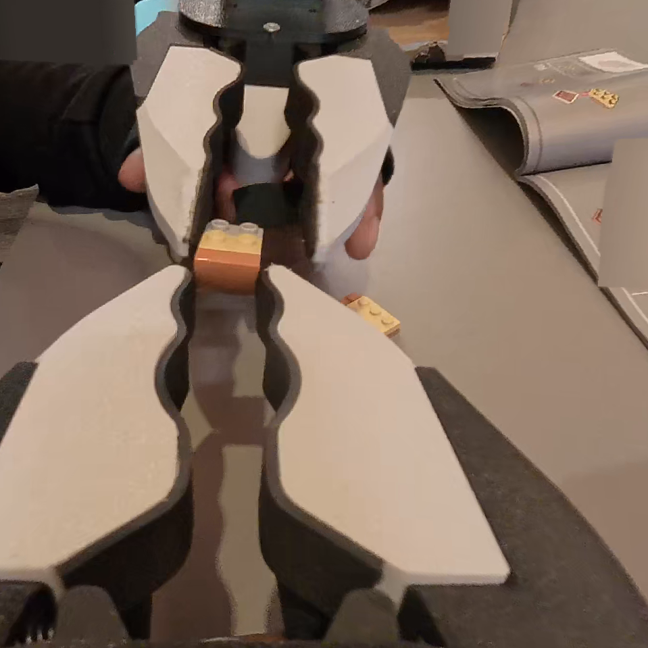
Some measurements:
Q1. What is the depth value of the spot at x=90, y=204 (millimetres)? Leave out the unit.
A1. 349

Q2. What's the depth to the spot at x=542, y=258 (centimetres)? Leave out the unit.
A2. 28.8

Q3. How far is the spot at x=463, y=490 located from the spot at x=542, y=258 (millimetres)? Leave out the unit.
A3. 233

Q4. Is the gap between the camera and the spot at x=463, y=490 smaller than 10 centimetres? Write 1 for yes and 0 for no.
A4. 1

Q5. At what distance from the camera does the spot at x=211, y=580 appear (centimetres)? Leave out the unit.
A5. 18.0

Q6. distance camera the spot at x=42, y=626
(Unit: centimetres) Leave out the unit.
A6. 5.9

